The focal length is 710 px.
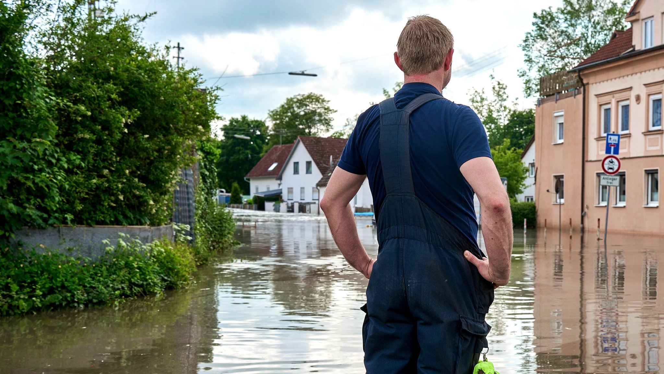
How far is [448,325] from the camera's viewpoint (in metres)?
2.66

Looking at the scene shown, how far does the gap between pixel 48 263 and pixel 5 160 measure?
1408 mm

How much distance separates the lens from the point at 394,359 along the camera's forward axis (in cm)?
276

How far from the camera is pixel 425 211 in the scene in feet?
9.05

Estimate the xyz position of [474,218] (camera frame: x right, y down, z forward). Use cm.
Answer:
(57, 13, 286)

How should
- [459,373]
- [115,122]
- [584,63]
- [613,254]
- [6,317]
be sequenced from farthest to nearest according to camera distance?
1. [584,63]
2. [613,254]
3. [115,122]
4. [6,317]
5. [459,373]

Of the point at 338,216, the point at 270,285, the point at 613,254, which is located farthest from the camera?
the point at 613,254

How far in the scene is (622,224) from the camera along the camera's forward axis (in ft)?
95.7

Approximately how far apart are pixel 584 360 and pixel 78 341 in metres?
4.67

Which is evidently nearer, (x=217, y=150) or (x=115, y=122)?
(x=115, y=122)

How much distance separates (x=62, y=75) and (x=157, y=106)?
5.28 feet

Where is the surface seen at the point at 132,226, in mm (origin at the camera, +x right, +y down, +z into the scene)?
(-2860, 559, 10172)

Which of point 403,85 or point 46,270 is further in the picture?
point 46,270

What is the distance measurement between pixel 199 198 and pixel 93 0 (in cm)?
646

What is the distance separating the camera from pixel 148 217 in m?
11.0

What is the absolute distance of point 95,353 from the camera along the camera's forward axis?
6395 millimetres

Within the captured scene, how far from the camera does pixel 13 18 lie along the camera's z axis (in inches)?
325

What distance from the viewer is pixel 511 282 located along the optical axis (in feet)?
38.9

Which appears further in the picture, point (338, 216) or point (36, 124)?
point (36, 124)

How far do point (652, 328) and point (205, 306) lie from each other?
5346mm

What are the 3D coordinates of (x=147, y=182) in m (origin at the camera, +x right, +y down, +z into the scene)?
(-2.87, -0.06, 11.05)

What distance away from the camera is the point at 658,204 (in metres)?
27.2

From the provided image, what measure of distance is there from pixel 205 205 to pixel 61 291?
8827mm
